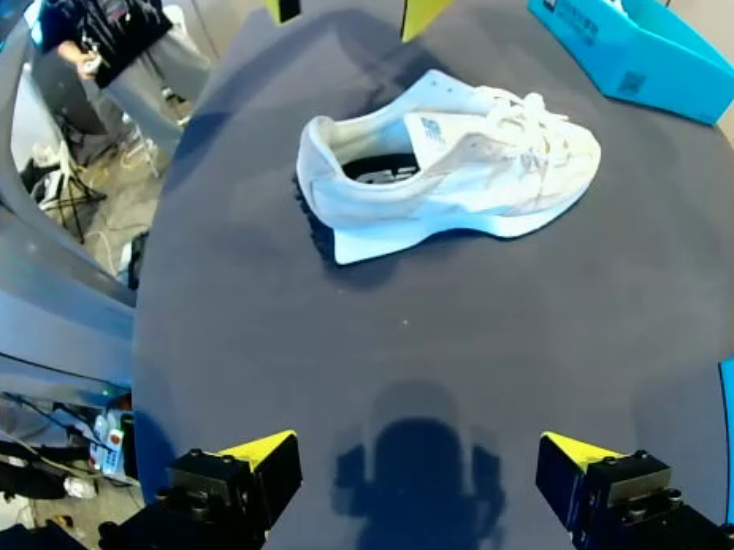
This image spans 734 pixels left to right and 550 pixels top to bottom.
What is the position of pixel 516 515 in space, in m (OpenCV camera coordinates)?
(0.113, 0.191, 0.194)

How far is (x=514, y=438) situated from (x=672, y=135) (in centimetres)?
51.8

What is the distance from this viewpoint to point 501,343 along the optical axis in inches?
9.92

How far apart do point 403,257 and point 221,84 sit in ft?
1.572

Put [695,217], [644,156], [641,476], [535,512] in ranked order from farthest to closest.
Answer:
[644,156], [695,217], [535,512], [641,476]

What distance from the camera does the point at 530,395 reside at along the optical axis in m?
0.232

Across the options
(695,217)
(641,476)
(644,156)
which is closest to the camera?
(641,476)

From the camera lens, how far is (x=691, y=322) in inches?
8.75

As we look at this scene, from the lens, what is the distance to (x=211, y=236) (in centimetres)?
34.1

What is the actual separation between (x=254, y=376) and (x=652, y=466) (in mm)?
285

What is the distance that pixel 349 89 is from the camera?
16.05 inches

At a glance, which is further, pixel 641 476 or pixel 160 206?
pixel 160 206

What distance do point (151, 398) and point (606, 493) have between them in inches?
14.77

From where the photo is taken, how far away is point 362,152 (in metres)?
0.280

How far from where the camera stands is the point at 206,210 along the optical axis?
0.359m

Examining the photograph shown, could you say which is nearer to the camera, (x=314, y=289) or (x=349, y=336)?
(x=349, y=336)

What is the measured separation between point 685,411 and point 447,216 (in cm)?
30.6

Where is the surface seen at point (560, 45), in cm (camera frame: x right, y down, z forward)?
(32.2, -44.1, 42.8)

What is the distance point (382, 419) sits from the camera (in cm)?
24.4

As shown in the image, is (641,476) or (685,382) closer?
(641,476)

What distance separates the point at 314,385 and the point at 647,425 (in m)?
0.304

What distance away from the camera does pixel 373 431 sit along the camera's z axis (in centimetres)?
24.1

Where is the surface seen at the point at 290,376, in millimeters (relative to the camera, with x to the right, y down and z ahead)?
(-66, 84, 269)
